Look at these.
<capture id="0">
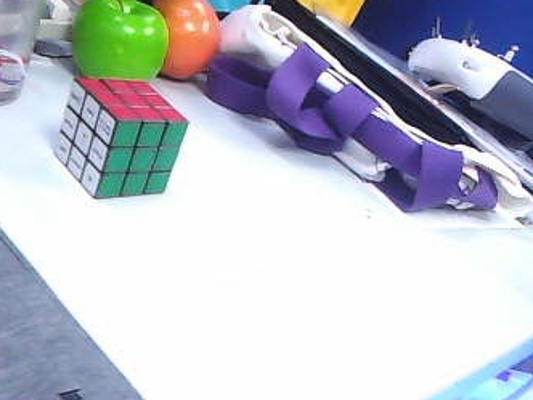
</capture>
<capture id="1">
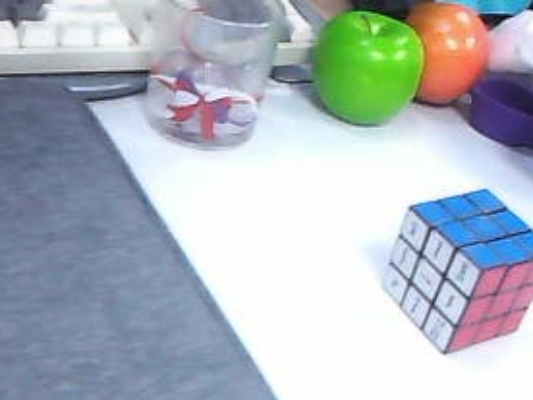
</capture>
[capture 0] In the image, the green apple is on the left.
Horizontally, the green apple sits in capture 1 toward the right.
